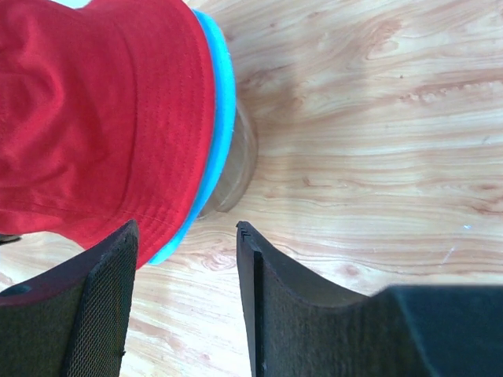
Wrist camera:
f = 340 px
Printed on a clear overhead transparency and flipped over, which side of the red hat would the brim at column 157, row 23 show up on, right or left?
left
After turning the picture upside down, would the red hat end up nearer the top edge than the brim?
yes
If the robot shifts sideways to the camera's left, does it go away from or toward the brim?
toward
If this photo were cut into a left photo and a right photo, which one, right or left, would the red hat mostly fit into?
left
